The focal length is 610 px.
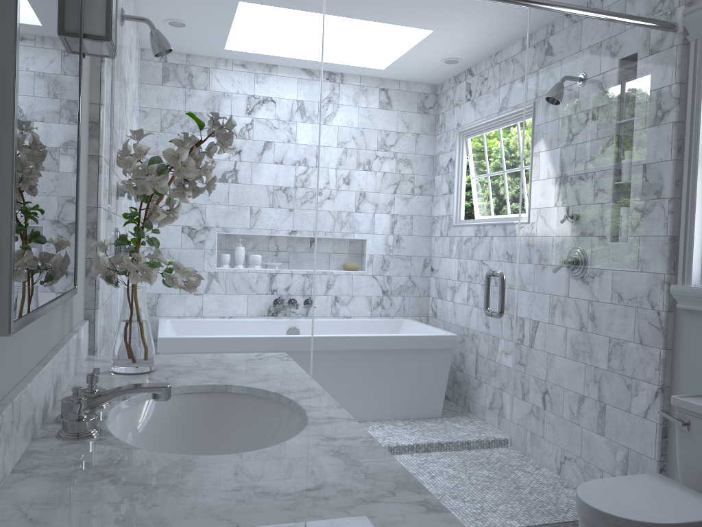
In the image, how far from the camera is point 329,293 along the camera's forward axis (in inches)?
241

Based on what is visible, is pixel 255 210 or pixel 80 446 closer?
pixel 80 446

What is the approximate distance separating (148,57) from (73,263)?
6135 millimetres

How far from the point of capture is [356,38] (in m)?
7.11

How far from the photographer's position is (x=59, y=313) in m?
1.47

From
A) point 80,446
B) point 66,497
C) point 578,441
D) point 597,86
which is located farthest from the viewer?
point 597,86

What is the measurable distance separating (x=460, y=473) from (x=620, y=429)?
139 cm

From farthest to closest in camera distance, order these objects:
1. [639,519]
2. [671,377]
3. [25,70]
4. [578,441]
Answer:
1. [578,441]
2. [671,377]
3. [639,519]
4. [25,70]

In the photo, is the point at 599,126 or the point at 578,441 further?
the point at 599,126

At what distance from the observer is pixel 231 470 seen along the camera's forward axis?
99cm

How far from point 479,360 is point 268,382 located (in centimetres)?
426

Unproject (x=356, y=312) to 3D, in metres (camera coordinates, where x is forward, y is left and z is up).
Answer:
(6.12, -0.05, -0.49)

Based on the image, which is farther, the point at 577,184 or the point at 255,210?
the point at 255,210

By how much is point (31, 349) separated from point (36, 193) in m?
0.32

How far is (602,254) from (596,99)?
1.70 metres

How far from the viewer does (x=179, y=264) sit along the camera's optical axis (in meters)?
1.61

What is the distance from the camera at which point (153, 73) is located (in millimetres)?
6855

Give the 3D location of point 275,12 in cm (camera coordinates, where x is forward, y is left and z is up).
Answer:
(706, 88, 292)

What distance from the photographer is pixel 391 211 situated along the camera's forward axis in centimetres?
660

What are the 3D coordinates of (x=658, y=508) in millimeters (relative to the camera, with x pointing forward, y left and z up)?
(1905, -963, -766)

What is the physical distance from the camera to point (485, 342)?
220 inches

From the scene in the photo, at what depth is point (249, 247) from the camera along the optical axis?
20.7ft

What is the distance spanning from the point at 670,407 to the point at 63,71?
8.53 ft
